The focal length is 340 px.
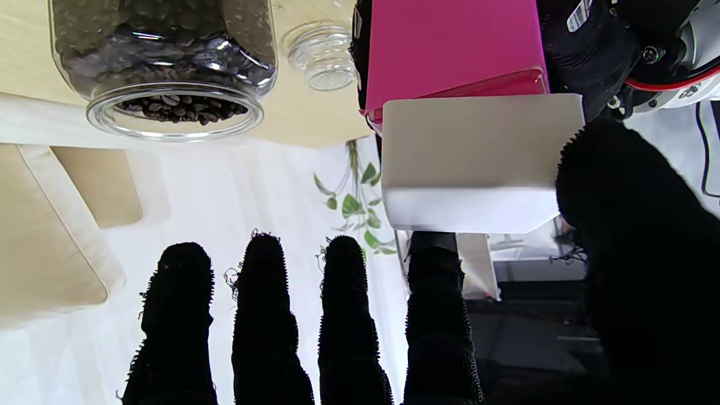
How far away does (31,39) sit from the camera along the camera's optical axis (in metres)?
0.301

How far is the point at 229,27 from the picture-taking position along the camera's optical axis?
169 mm

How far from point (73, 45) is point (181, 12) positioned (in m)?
0.054

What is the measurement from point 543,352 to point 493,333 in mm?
525

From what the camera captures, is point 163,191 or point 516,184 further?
point 163,191

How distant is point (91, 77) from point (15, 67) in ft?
1.009

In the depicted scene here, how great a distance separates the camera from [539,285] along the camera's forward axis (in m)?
3.966

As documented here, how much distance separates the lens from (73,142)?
0.440 meters

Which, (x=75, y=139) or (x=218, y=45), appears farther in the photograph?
(x=75, y=139)

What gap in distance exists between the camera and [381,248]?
1168mm

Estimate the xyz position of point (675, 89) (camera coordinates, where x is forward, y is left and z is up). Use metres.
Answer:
(0.193, -0.177, 0.063)

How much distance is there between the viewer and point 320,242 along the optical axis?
0.909m

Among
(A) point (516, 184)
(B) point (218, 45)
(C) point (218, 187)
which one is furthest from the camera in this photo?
(C) point (218, 187)

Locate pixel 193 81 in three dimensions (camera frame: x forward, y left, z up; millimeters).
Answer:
(169, 85, 62)

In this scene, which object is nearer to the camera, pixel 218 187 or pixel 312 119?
pixel 218 187

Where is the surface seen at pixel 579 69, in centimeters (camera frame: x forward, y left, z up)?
(15.2, -9.7, 5.9)

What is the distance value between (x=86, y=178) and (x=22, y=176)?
6.8 centimetres

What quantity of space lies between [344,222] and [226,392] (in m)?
0.580

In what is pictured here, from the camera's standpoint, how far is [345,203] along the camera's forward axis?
1068 millimetres

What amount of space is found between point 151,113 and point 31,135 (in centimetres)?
34.7

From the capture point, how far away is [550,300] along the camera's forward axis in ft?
12.709

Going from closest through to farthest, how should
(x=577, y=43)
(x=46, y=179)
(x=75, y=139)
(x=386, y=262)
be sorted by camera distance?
(x=577, y=43) → (x=46, y=179) → (x=75, y=139) → (x=386, y=262)

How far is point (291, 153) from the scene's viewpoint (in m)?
0.888
